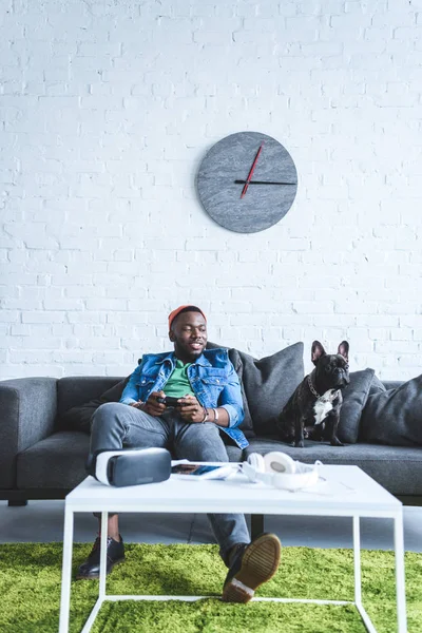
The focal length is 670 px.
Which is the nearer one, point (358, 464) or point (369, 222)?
point (358, 464)

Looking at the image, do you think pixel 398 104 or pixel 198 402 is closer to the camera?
pixel 198 402

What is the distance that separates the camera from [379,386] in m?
3.25

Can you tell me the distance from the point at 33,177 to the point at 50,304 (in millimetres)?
726

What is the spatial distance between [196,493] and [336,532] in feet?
5.15

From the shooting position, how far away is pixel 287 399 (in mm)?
3193

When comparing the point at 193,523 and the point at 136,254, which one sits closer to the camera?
the point at 193,523

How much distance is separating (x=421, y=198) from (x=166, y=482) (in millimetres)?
2693

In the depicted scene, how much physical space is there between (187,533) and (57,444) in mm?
681

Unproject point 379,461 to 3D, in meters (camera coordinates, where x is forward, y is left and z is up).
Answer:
(2.61, -0.66, -0.56)

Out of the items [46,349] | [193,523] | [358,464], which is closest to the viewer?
[358,464]

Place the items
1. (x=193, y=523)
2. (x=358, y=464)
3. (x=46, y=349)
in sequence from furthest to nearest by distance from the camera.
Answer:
(x=46, y=349), (x=193, y=523), (x=358, y=464)

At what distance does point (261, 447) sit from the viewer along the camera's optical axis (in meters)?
2.75

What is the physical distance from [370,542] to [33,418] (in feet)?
4.89

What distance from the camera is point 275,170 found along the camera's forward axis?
3768 mm

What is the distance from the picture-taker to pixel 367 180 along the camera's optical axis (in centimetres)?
378

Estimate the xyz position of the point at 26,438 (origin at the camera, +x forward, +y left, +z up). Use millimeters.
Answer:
(2727, 750, -497)

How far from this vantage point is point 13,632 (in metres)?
1.76

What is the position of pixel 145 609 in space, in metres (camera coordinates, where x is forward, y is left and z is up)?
(1.94, 0.19, -0.85)

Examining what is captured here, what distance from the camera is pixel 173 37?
3.81m

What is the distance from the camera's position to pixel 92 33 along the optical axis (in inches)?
151

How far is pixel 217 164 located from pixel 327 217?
2.26ft

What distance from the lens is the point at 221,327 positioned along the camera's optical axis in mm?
3738
